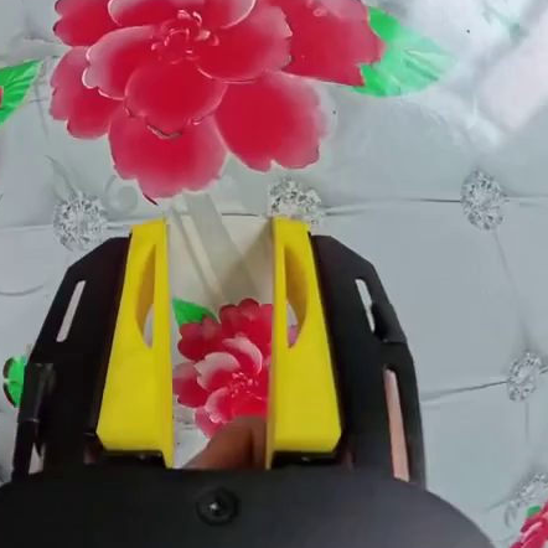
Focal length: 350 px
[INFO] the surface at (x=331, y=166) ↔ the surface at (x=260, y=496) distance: 15.6 cm
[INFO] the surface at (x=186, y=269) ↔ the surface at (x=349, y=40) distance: 16.0 cm
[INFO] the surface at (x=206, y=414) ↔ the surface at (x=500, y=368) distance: 17.1 cm
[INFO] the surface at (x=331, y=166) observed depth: 17.4 cm
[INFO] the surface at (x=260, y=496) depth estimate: 5.0 cm
